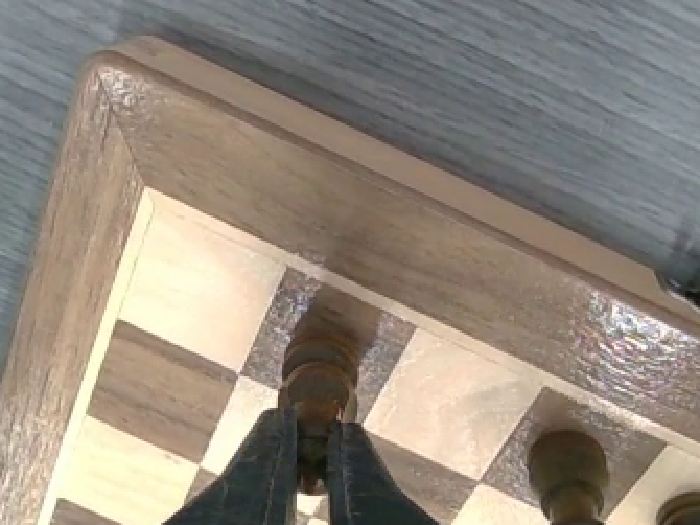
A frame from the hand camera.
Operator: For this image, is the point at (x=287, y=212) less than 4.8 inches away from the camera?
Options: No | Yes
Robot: No
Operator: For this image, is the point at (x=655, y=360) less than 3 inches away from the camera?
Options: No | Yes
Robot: No
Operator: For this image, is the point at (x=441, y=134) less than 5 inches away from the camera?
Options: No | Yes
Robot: No
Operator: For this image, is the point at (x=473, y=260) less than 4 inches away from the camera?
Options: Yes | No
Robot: No
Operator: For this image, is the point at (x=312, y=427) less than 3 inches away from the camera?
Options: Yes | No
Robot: No
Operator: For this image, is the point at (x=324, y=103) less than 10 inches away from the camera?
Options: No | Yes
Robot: Yes
